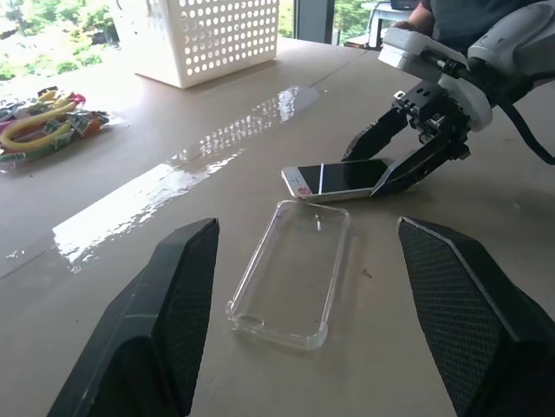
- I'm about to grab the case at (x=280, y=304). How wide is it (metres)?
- 0.061 m
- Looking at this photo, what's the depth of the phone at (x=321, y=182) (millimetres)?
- 298 mm
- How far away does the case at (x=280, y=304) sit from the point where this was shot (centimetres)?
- 21.3 cm
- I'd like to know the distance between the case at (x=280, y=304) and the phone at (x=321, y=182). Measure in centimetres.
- 12.3 cm
